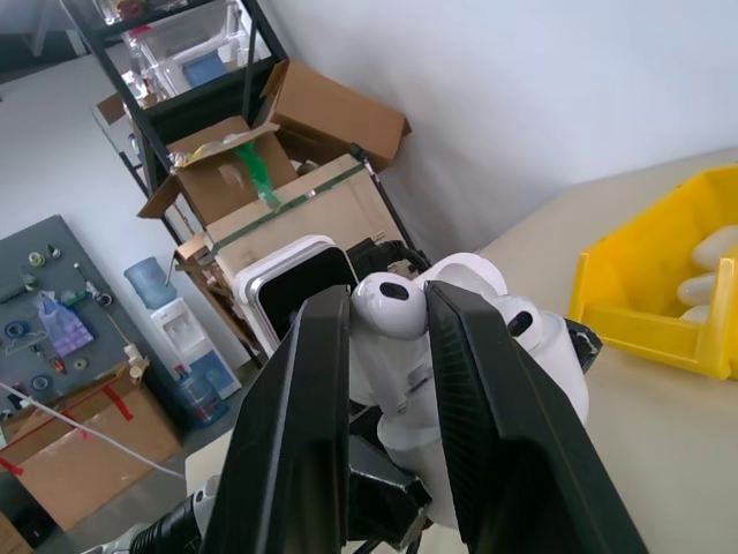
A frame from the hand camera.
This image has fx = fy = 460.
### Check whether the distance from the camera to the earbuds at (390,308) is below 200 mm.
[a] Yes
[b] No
[a] Yes

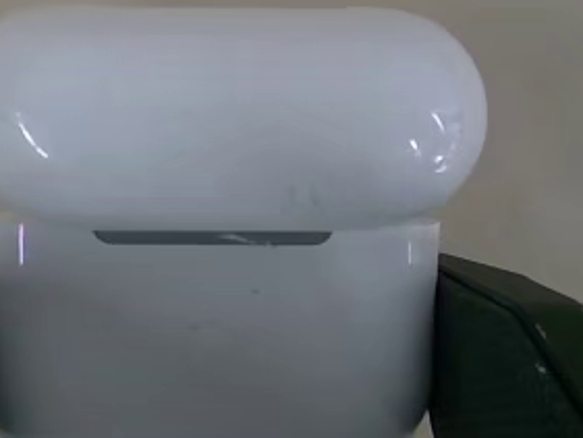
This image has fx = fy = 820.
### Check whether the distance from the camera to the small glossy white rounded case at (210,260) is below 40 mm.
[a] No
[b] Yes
[a] No

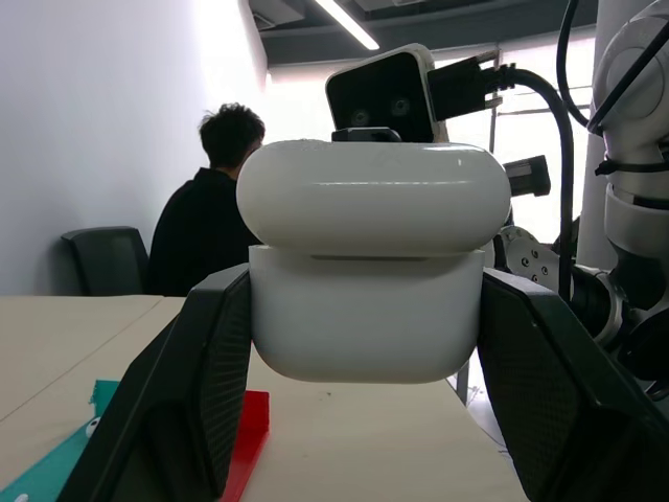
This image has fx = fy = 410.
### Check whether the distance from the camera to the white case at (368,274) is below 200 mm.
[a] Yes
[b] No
[a] Yes

